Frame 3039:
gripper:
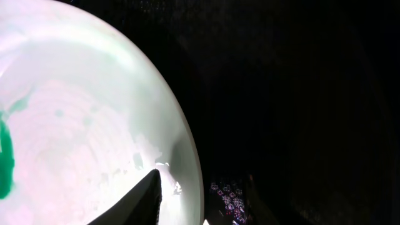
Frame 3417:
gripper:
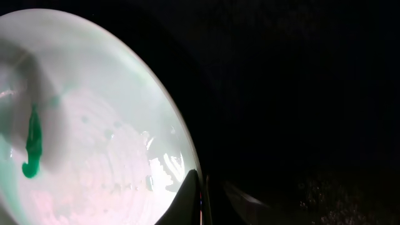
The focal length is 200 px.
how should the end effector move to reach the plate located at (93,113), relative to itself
left by 2.5 inches, then up by 0.8 inches, then forward by 1.6 inches
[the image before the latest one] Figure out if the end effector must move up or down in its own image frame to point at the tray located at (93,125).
up
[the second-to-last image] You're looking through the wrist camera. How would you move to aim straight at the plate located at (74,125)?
left by 2.9 inches, then up by 0.5 inches
